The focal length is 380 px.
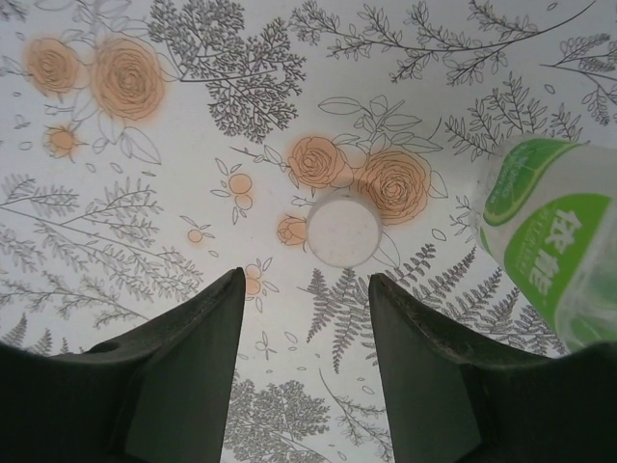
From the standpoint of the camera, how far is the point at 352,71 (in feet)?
0.59

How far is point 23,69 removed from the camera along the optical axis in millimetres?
200

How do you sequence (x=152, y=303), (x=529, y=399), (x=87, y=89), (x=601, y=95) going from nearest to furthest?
(x=529, y=399)
(x=601, y=95)
(x=87, y=89)
(x=152, y=303)

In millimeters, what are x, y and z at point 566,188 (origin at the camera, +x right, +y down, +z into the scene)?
(77, -12, 113)

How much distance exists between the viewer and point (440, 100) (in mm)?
180

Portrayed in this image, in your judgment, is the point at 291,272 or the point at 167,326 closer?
the point at 167,326

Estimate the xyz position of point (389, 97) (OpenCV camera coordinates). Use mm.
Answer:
(38, -64, 182)

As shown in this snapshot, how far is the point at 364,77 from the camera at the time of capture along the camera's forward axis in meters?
0.18

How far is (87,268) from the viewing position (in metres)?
0.23

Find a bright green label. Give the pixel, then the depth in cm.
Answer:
(545, 241), 11.6 cm

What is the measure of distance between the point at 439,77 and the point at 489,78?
0.02m

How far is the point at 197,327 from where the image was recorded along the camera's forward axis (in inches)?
3.47

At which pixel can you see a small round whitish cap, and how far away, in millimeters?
(343, 231), 195 millimeters

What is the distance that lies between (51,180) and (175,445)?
20.2 centimetres

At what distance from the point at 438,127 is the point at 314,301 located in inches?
4.56

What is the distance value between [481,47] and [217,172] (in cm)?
14.2

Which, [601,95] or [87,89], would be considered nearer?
[601,95]

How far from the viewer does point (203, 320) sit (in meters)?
0.09

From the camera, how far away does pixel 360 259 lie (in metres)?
0.20
